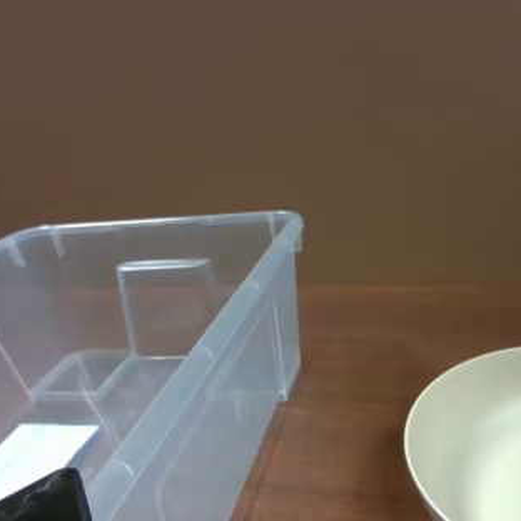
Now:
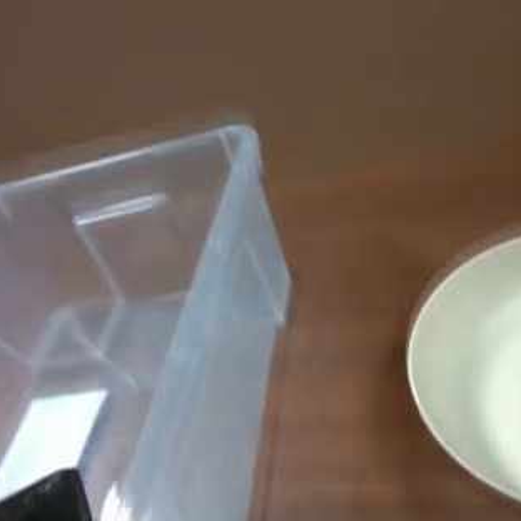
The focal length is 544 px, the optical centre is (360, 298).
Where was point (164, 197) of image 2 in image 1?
[205, 261]
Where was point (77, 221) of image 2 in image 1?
[121, 267]
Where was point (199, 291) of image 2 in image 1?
[229, 315]
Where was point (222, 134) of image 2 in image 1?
[272, 216]
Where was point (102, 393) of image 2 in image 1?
[93, 427]
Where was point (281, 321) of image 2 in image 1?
[284, 396]
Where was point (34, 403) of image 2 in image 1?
[21, 427]
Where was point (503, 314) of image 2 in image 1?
[500, 415]
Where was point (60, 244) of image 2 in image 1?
[97, 293]
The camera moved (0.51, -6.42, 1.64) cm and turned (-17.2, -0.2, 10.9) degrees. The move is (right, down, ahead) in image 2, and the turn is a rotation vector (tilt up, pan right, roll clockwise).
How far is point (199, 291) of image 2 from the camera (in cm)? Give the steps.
Match in image 1: (229, 315)
Lens distortion: small
With the camera's turn undone = (229, 315) rotated by (17.2, 0.2, -10.9) degrees = (217, 175)
Parallax in y = 175 - 291 = -116 px
Pixels from centre = 175 - 298 = -123 px
Depth = (focal length × move down - pixels from centre × move ahead) / parallax = (544 × (-6.42) - (-123) × 1.64) / (-116) = (-3492.48 - (-201.72)) / (-116) = -3290.76 / (-116) = 28.4 cm
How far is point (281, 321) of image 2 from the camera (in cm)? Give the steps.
Match in image 1: (284, 396)
Lens distortion: small
With the camera's turn undone = (284, 396) rotated by (17.2, 0.2, -10.9) degrees = (291, 245)
Parallax in y = 245 - 321 = -76 px
Pixels from centre = 245 - 298 = -53 px
Depth = (focal length × move down - pixels from centre × move ahead) / parallax = (544 × (-6.42) - (-53) × 1.64) / (-76) = (-3492.48 - (-86.92)) / (-76) = -3405.56 / (-76) = 44.8 cm
